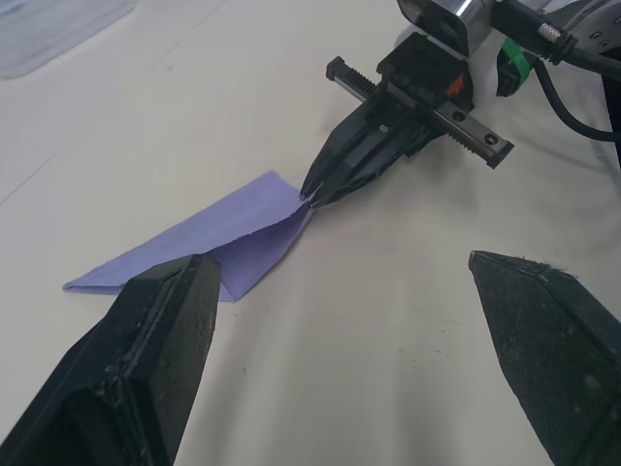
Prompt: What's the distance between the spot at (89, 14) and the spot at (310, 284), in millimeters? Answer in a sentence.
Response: Measured in 3D, the distance from the spot at (89, 14) to the spot at (310, 284) is 452 millimetres.

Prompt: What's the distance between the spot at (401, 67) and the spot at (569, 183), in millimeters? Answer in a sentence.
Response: Measured in 3D, the distance from the spot at (401, 67) to the spot at (569, 183) is 126 millimetres.

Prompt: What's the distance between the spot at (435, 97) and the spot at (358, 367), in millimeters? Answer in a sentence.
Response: Measured in 3D, the distance from the spot at (435, 97) to the spot at (358, 367) is 131 millimetres.

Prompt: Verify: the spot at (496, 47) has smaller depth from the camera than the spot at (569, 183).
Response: Yes.

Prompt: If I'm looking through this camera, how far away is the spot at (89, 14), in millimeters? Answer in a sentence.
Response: The spot at (89, 14) lies at roughly 443 millimetres from the camera.

